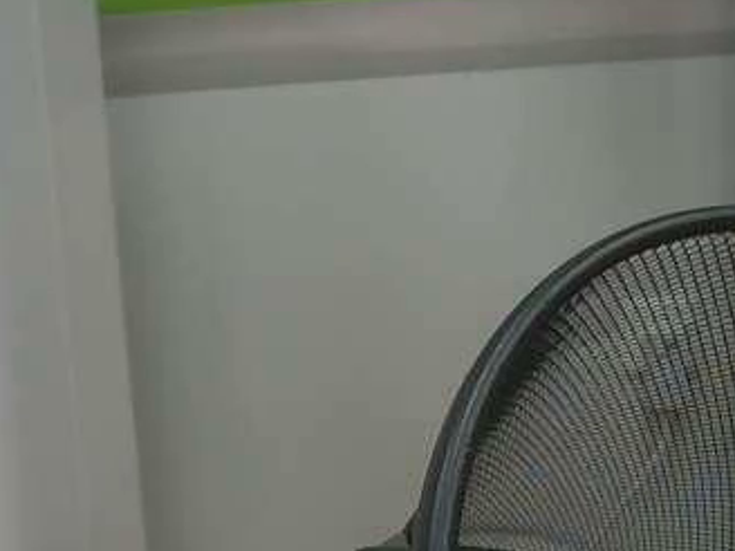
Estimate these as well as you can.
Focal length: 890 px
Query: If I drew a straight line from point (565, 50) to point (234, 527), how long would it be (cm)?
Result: 64.4
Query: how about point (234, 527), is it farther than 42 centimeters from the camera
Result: yes
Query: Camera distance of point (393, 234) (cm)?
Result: 97.9
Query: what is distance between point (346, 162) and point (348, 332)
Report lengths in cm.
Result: 18.6
